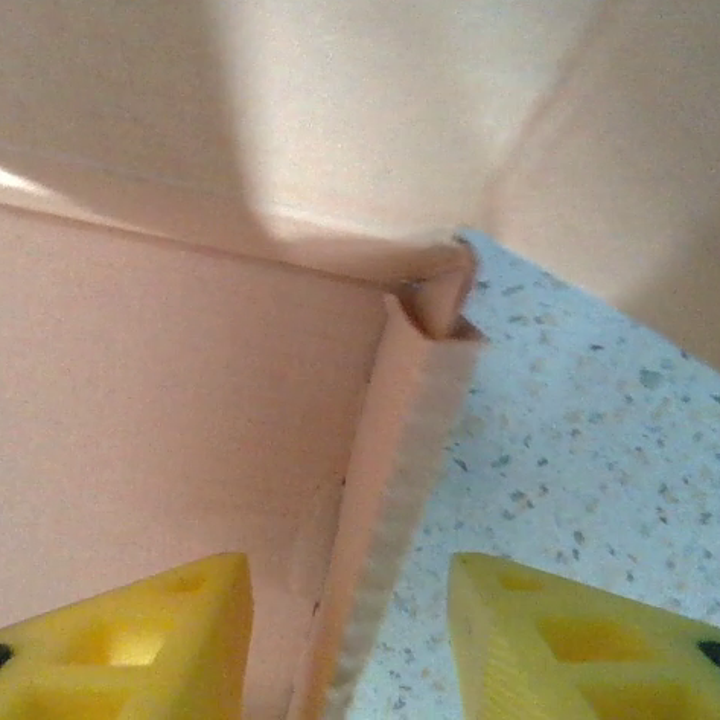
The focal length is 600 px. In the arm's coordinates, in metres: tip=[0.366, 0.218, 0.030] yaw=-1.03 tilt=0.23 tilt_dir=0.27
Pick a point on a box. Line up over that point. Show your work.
Box: at (163, 274)
Spot straight below the gripper: (346, 564)
Gap right in the image ≈ -0.029 m
Gap up in the image ≈ 0.048 m
Image right, in the arm's axes = (cos(yaw), sin(yaw)) = (cos(-1.03), sin(-1.03)) = (0.515, -0.857)
Image up, in the arm's axes = (-sin(yaw), cos(yaw)) = (0.857, 0.515)
Move = gap right × image right + gap up × image up = -0.029 × (0.515, -0.857) + 0.048 × (0.857, 0.515) = (0.026, 0.050) m
Target = tip + move = (0.366, 0.218) + (0.026, 0.050) = (0.392, 0.268) m
Length of the move = √(0.026² + 0.050²) = 0.056 m
Lined up before moving (within 0.02 m)? 0.056 ≥ 0.02, so no
